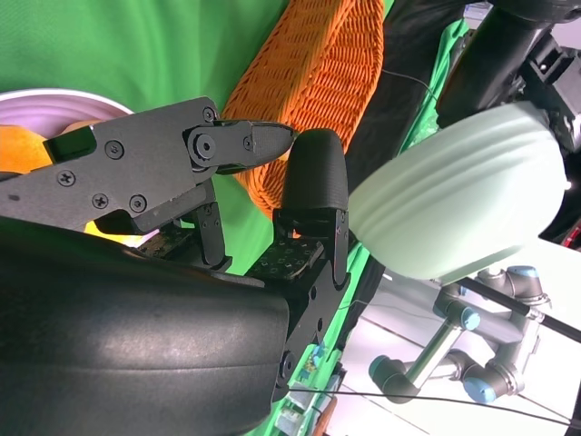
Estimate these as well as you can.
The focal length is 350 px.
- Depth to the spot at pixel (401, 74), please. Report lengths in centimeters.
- around 97.8 cm
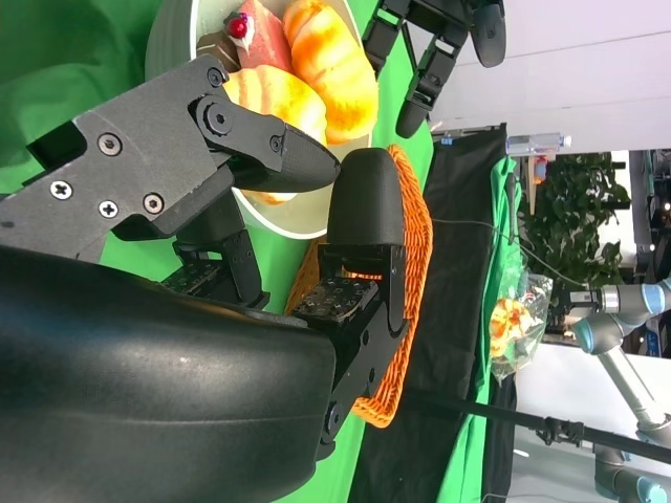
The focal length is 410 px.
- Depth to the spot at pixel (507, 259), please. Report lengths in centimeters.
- around 106.6 cm
